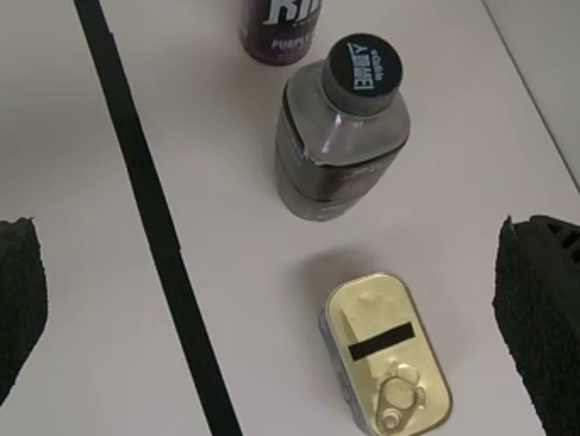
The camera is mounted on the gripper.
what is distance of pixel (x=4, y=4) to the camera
Roughly 0.504 meters.
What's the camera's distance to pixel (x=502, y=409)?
About 0.452 meters from the camera.
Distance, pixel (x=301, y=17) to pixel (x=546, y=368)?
~0.401 meters
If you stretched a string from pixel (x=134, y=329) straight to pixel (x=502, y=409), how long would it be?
About 0.253 meters, straight-line.
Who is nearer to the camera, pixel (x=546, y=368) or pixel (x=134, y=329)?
Pixel (x=546, y=368) is closer to the camera.
